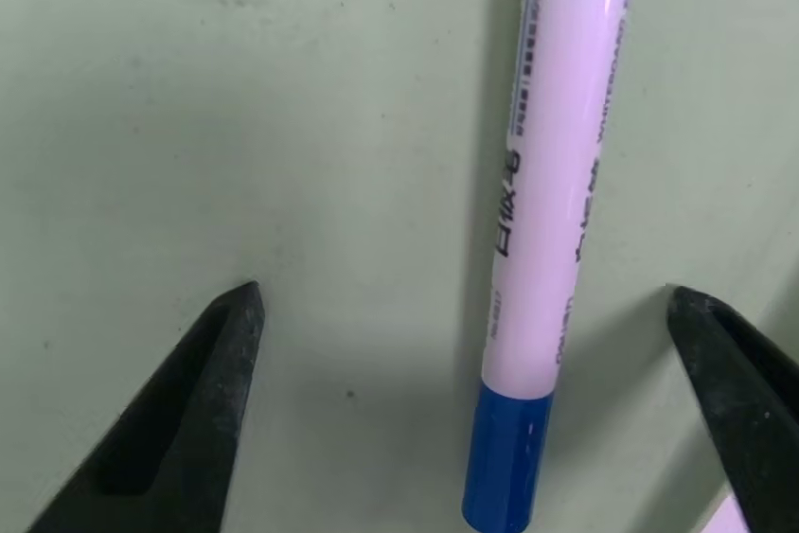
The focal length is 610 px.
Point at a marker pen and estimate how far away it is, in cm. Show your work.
Position in the image: (541, 220)
Edge pixels: (495, 252), (578, 262)
Apparent size = √((578 - 495)² + (262 - 252)²) = 84 px
Actual size ≈ 1.5 cm
Depth = focal length × actual size / apparent size = 610 × 1.5 / 84 = 10.9 cm
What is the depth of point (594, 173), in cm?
10.2
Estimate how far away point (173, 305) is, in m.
0.12
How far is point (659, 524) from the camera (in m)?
0.15
